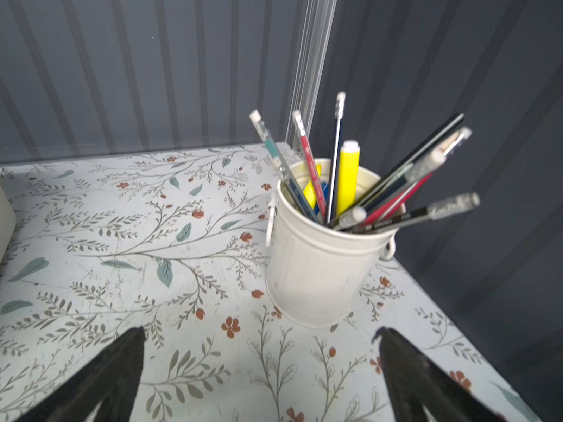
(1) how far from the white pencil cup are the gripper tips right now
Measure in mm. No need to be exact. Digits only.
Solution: 91
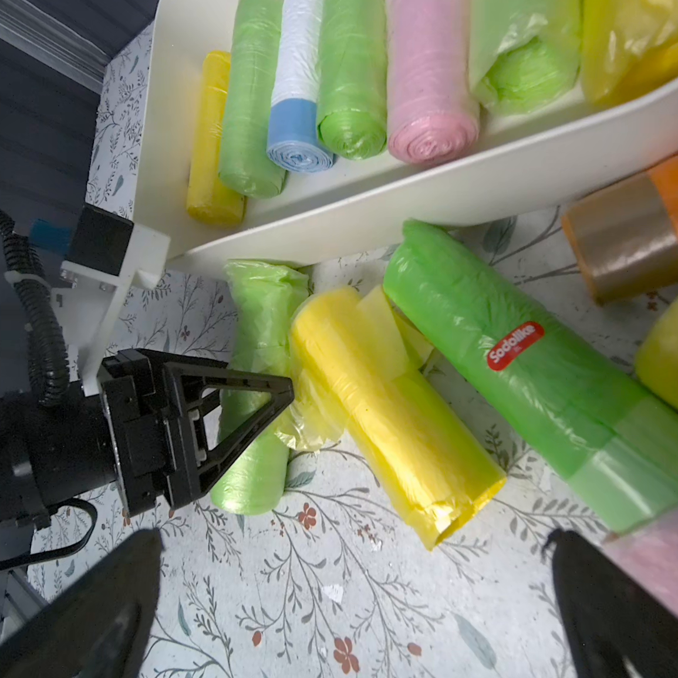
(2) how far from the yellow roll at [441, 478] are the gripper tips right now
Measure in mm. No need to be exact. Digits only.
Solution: 79
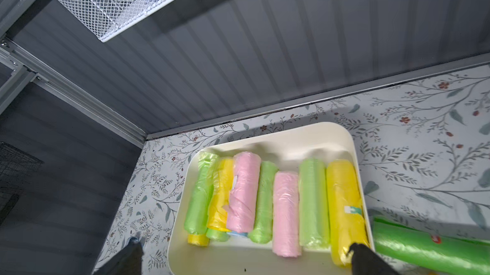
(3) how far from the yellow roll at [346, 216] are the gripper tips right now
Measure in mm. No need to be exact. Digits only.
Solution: 283
